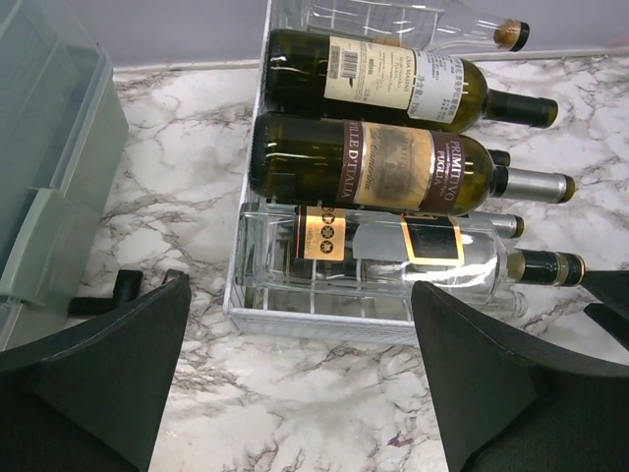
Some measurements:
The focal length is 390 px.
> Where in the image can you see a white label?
x=393, y=84
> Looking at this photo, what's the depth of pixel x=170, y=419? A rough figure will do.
About 381 mm.
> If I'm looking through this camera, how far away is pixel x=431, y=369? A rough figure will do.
About 126 mm.
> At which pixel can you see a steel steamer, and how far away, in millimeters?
No steel steamer in view, so I can't say.
